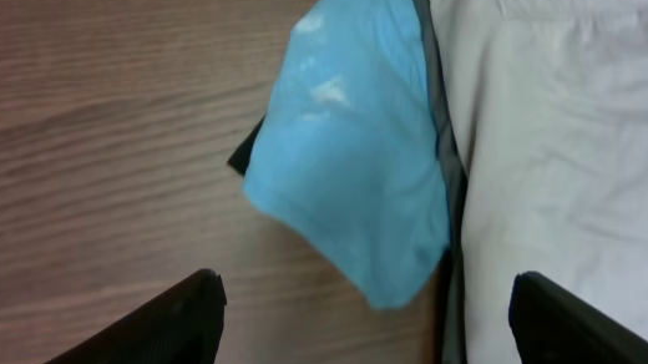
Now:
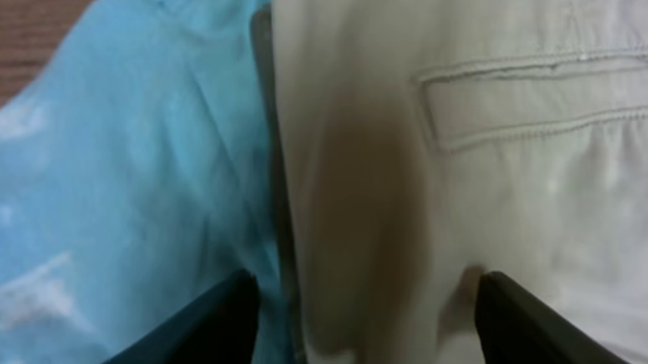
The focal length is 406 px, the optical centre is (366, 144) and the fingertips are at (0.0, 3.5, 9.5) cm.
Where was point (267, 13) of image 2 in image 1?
out of view
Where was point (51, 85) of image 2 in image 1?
[324, 8]
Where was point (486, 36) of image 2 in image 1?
out of view
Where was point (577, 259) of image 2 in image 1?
[568, 76]
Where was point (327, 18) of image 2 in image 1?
out of view
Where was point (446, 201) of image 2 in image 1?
[506, 40]
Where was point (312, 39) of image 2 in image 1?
out of view
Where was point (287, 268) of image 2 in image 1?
[435, 84]
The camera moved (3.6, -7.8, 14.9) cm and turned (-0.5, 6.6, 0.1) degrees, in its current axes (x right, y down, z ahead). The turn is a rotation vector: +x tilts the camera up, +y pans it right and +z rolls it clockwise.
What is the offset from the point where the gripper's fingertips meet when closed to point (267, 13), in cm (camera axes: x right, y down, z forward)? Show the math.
Same point in image 1: out of view, so can't triangulate
Depth ≈ 12.9 cm
Right of the camera = (x - centre x) · depth / focal length = (267 - 366) · 12.9 / 406 = -3.1 cm
Down from the camera = (y - centre y) · depth / focal length = (13 - 144) · 12.9 / 406 = -4.2 cm
Offset = (right, down, depth) - fingertips = (-3.1, -4.2, 12.9) - (0.0, 3.5, 9.5) = (-3.1, -7.7, 3.4) cm
If I closed now, would that point be between the fingertips? no
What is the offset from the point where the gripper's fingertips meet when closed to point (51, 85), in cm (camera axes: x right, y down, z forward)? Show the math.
Same point in image 1: (324, 8)
Lens distortion: small
With the camera's turn undone = (324, 8) rotated by (0.5, -6.6, -0.1) degrees = (275, 2)
Parallax in x = 275 - 51 = 224 px
Pixels from centre = 275 - 366 = -91 px
Depth = (focal length · move right - pixels from centre · move ahead) / parallax = (406 · 3.6 - (-91) · 14.9) / 224 = (1461.6 - (-1355.9)) / 224 = 2817.5 / 224 = 12.6 cm
Right of the camera = (x - centre x) · depth / focal length = (51 - 366) · 12.6 / 406 = -9.8 cm
Down from the camera = (y - centre y) · depth / focal length = (85 - 144) · 12.6 / 406 = -1.8 cm
Offset = (right, down, depth) - fingertips = (-9.8, -1.8, 12.6) - (0.0, 3.5, 9.5) = (-9.8, -5.3, 3.1) cm
If I closed now, would that point be between the fingertips? no
